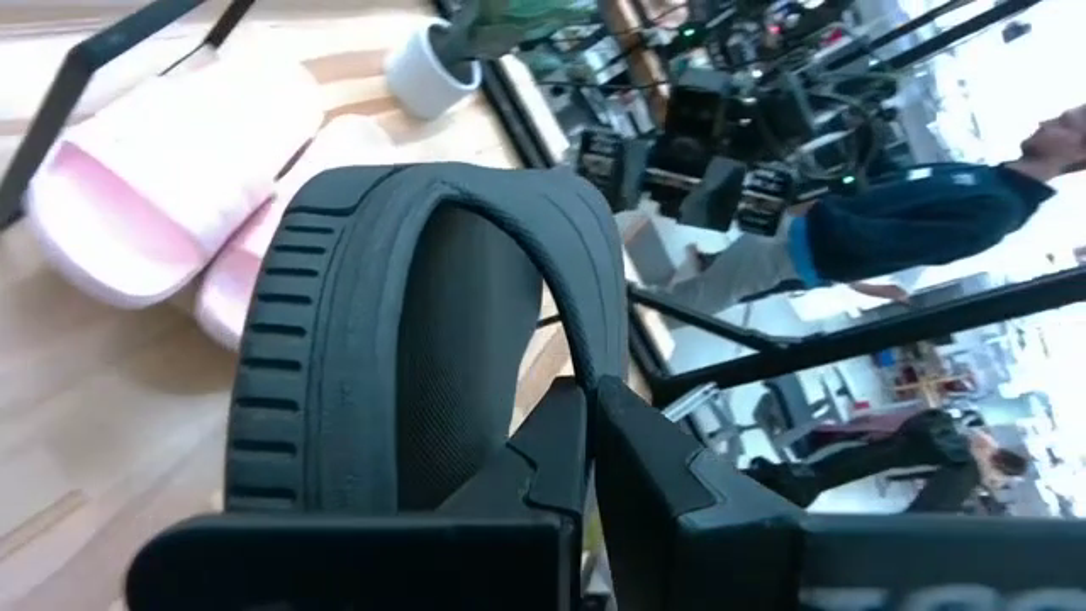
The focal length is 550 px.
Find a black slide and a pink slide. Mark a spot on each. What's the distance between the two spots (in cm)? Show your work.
Black slide: at (391, 325), depth ≈ 9.6 cm
Pink slide: at (153, 184), depth ≈ 32.3 cm
Gap across the image ≈ 22.1 cm
Depth gap = 32.3 - 9.6 = 22.7 cm
Distance = √(gap across the image² + depth gap²) = √(22.1² + 22.7²) = 31.7 cm
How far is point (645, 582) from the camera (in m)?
0.067
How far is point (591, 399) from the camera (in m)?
0.095
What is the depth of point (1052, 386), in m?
3.961
